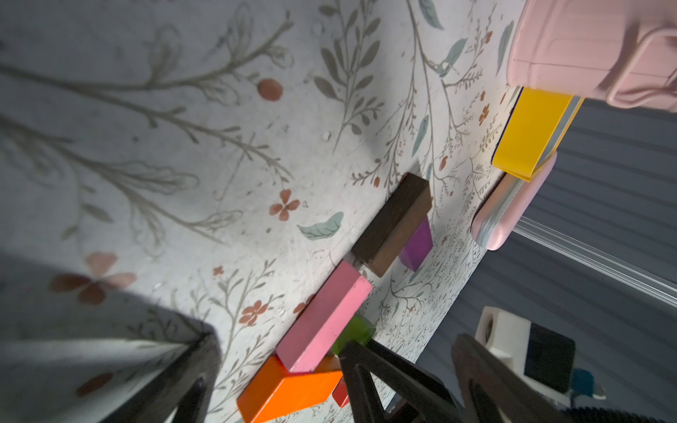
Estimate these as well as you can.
Okay, the surface at (230, 410) versus the surface at (309, 198): which one's closer to the camera?

the surface at (309, 198)

Estimate the camera's range to the surface at (117, 287). (in centimeters)

about 6.4 cm

Please tell me the depth of the surface at (457, 234) as seen from the camera. (in centimeters)

about 32.3 cm

